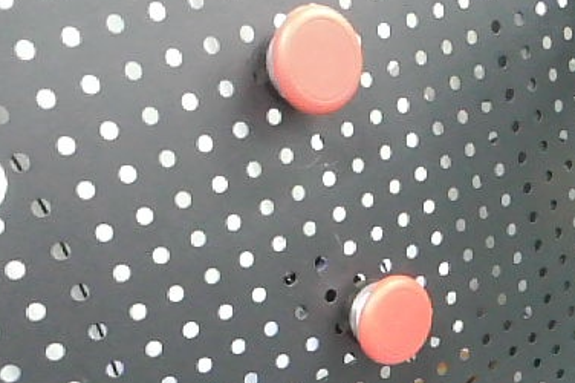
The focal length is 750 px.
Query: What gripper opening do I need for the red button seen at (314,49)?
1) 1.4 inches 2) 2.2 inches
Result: 1) 1.4 inches
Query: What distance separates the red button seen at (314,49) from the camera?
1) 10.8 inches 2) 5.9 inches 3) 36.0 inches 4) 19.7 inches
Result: 1) 10.8 inches
